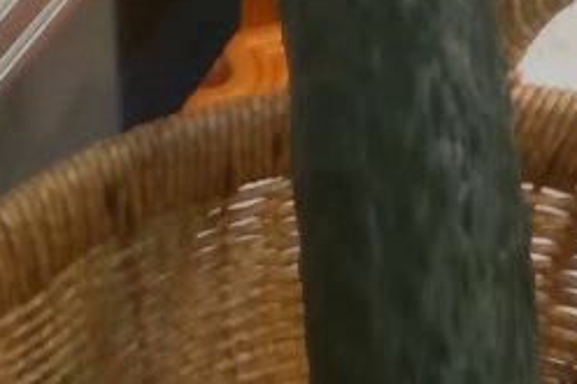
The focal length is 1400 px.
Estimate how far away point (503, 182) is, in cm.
16.3
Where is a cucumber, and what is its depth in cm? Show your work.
Pixel: (412, 215)
Opposite edges: (306, 312), (530, 286)
Apparent span = √((530 − 306)² + (312 − 286)²) = 226 px
Physical span ≈ 2.6 cm
Distance from the camera = focal length × physical span ÷ apparent span = 1400 × 2.6 ÷ 226 = 16.1 cm
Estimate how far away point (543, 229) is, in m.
0.33
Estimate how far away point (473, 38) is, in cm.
16.2
